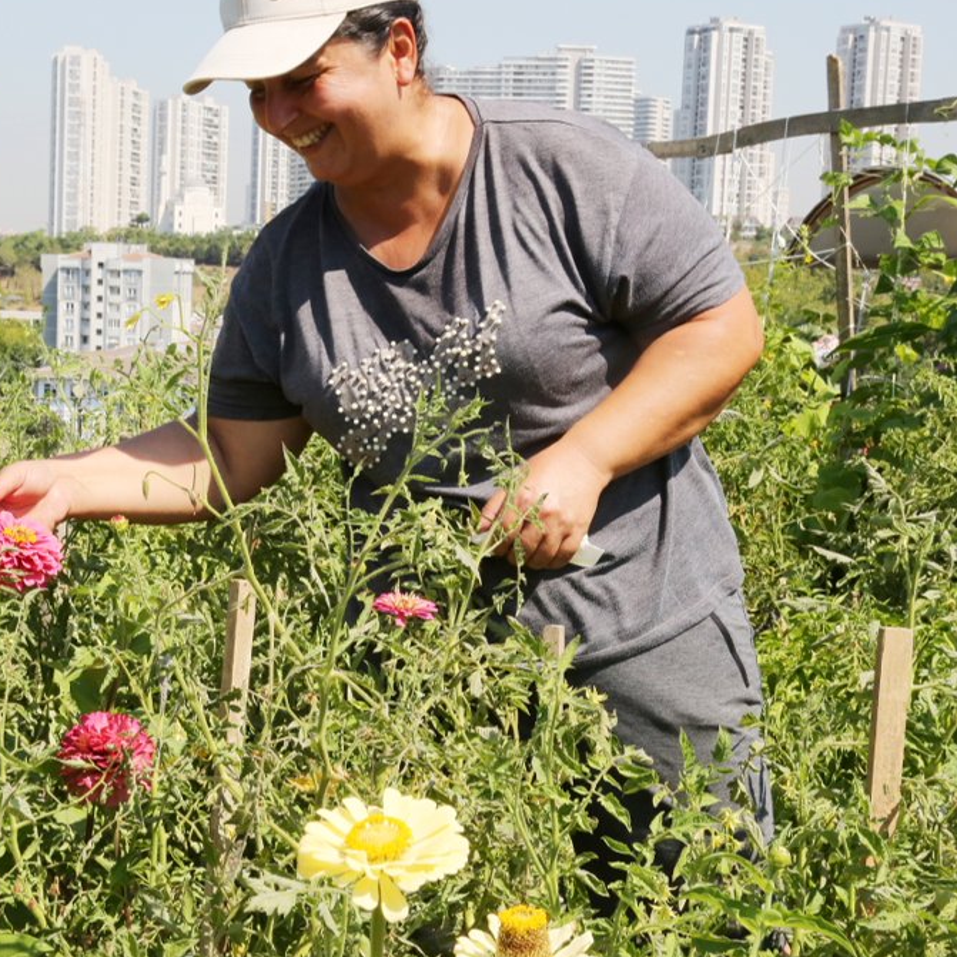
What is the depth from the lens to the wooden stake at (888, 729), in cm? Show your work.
Edges: (897, 627), (883, 830)
Physical size across the view ≈ 17.0 cm
Apparent size = sqrt((897 - 883)^2 + (830 - 627)^2) = 203 px
Focal length ≈ 1530 px
Distance from the camera = focal length * physical size / apparent size = 1530 * 17.0 / 203 = 128.1 cm
